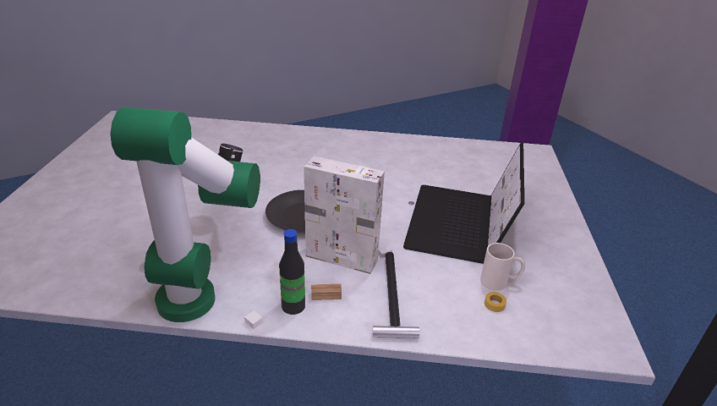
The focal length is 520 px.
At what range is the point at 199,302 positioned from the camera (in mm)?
1275

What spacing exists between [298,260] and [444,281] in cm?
42.9

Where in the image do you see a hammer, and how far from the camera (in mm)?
(394, 308), 1297 mm

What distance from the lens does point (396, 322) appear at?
4.125ft

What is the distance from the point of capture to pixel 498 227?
1.489m

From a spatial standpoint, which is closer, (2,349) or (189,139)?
(189,139)

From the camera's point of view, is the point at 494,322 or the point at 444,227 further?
the point at 444,227

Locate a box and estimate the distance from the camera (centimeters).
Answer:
(342, 213), 135.8 centimeters

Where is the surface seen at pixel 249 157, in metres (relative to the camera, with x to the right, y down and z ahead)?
(-0.404, -0.168, 1.947)

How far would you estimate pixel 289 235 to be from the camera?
3.900 ft

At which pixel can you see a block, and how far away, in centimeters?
[254, 320], 125.7 centimeters

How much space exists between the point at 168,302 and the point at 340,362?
44.25 inches

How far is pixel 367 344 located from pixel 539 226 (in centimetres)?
74.3

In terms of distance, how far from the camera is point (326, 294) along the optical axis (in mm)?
1338

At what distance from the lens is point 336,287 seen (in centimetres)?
134.8

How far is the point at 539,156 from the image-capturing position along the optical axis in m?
2.047

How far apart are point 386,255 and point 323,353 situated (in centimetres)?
96.9

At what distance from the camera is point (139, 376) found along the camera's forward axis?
7.000ft

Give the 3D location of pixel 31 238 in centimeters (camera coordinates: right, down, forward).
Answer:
(-94.1, 10.1, 150.9)

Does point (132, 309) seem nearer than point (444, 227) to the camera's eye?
Yes
